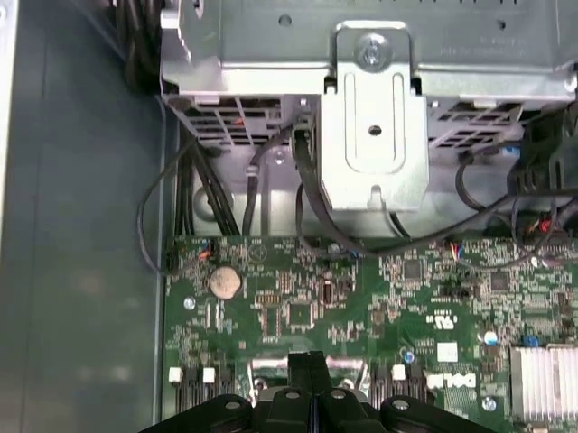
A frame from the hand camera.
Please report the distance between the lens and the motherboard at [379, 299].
23.5 centimetres
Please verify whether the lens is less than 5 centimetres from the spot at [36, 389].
no
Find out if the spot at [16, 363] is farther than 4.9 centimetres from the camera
yes
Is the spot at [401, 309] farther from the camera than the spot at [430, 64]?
yes
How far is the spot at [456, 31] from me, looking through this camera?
16.3 centimetres
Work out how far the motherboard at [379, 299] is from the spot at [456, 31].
15.7 centimetres
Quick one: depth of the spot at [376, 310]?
23.4 centimetres
